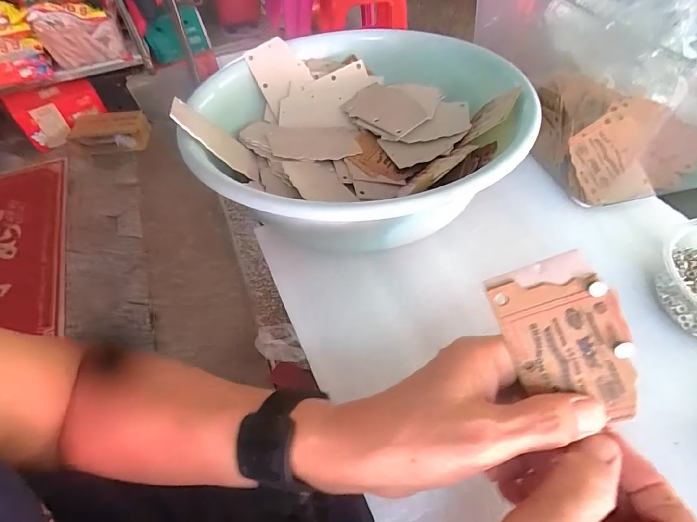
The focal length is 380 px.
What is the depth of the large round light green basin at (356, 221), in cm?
34.8
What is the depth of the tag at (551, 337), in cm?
19.0
